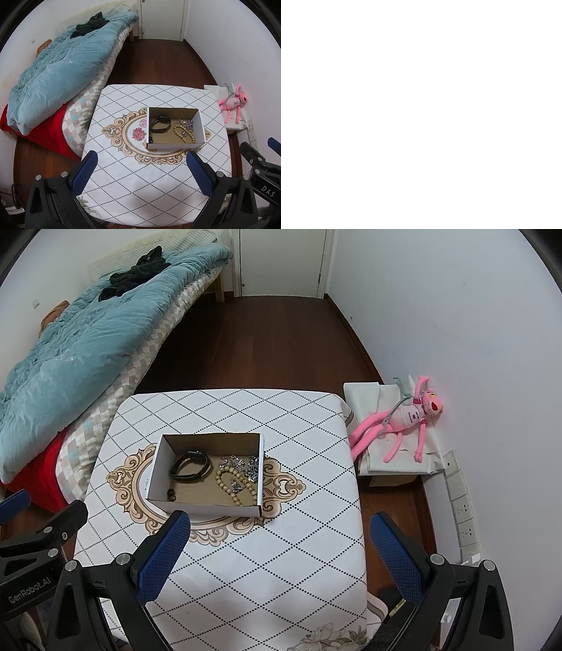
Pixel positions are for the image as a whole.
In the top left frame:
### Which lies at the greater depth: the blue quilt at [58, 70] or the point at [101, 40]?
the point at [101, 40]

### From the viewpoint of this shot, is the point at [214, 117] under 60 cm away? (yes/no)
yes

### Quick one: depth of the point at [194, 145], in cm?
29.3 cm

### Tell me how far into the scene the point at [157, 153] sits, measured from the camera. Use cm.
33.6 cm

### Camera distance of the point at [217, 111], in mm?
401 mm

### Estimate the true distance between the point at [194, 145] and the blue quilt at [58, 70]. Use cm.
60.7 cm

